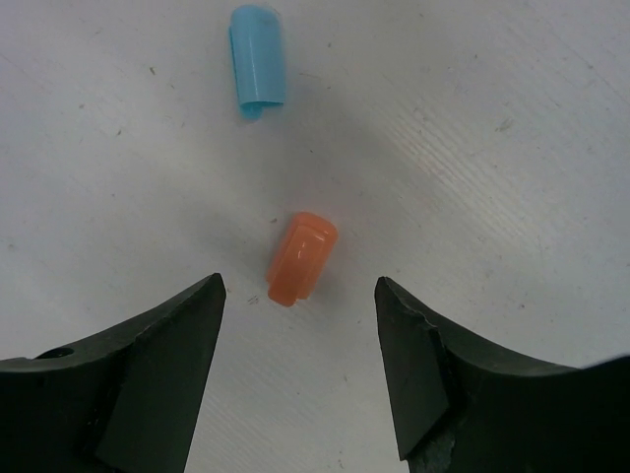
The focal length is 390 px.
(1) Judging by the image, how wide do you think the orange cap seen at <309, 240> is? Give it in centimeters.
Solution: That'd be about 2 centimetres.
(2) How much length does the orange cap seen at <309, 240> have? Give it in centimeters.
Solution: I'd guess 5 centimetres.
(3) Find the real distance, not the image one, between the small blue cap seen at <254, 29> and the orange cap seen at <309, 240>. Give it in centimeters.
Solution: approx 10 centimetres
